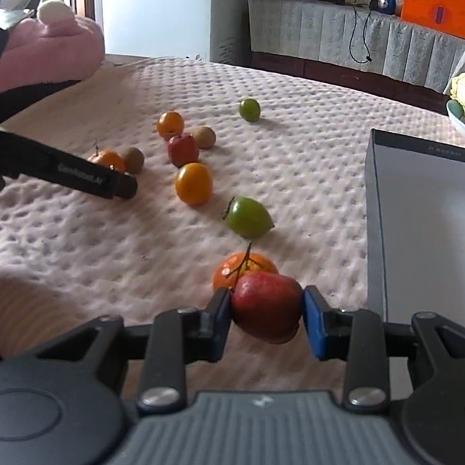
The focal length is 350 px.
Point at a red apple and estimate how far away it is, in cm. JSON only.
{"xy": [268, 301], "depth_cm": 12.5}
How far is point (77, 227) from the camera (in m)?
0.251
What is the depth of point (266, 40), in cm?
181.1
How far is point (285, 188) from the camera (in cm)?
31.3
